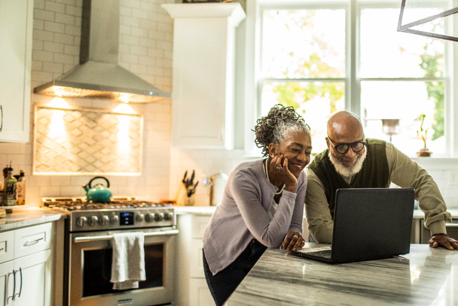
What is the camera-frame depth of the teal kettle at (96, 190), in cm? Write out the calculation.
Edge pixels: (82, 187), (109, 187)
Real size across the line of sight ≈ 21.3 cm
Size in pixels = 109 − 82 = 27 px
Focal length ≈ 460 px
Depth = focal length × real size / size in pixels = 460 × 21.3 / 27 = 362.9 cm
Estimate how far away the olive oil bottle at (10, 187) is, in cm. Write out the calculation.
Edge pixels: (10, 164), (9, 205)
Real size across the line of sight ≈ 30.0 cm
Size in pixels = √((10 − 9)² + (205 − 164)²) = 41 px
Depth = focal length × real size / size in pixels = 460 × 30.0 / 41 = 336.6 cm
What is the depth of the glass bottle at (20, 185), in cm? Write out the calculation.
Edge pixels: (21, 169), (21, 205)
Real size across the line of sight ≈ 26.9 cm
Size in pixels = 205 − 169 = 36 px
Depth = focal length × real size / size in pixels = 460 × 26.9 / 36 = 343.7 cm
